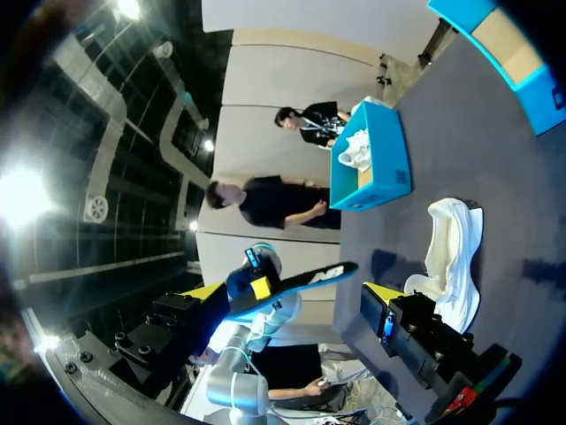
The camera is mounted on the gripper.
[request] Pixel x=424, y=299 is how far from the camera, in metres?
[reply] 0.07 meters.
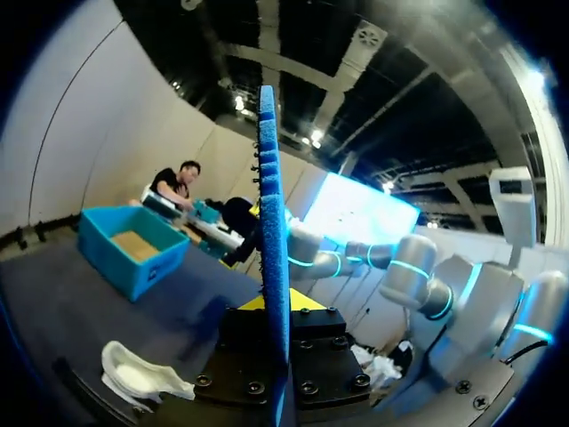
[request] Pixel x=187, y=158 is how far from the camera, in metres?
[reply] 2.44 meters.
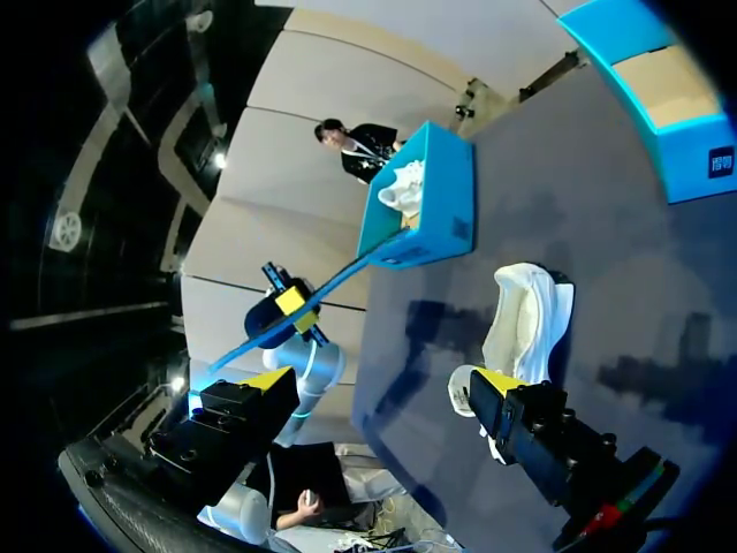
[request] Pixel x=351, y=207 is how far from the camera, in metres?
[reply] 1.96 meters.
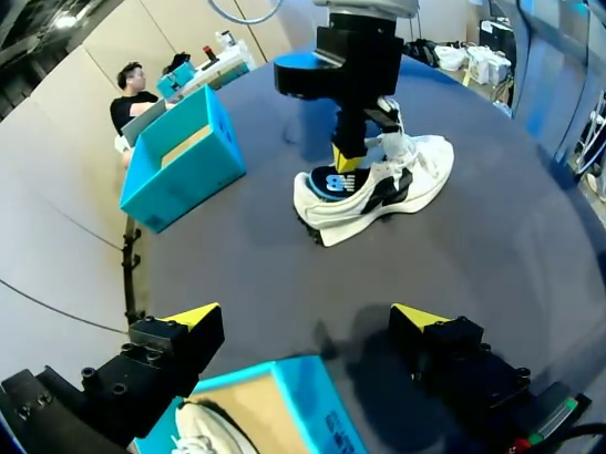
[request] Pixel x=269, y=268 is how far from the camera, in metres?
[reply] 0.39 meters.
